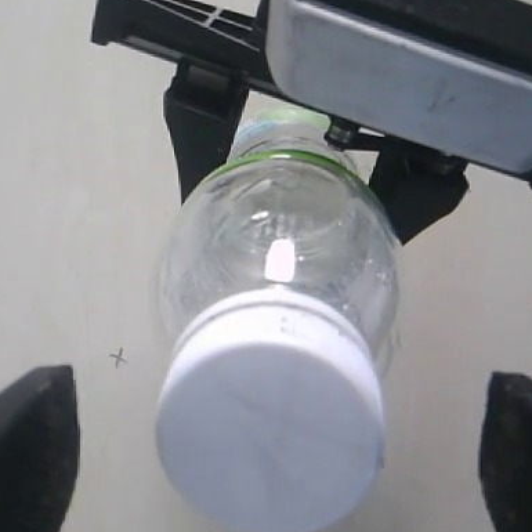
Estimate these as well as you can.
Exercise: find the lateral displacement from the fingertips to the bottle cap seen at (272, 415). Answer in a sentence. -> Seen from the wrist camera, the bottle cap seen at (272, 415) is offset from the fingertips by 3 mm to the left.
